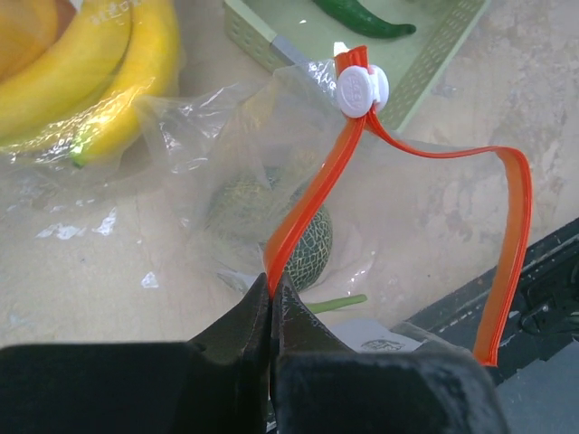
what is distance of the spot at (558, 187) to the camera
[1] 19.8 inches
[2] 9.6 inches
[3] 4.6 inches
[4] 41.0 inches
1
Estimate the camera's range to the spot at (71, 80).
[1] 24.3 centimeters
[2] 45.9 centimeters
1
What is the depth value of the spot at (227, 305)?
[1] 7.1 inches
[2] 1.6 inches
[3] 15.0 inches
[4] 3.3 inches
3
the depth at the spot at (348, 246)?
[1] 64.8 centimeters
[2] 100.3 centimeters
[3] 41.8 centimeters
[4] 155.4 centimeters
3
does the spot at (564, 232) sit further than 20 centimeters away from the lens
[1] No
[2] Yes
2
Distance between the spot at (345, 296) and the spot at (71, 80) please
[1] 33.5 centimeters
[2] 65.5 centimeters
1
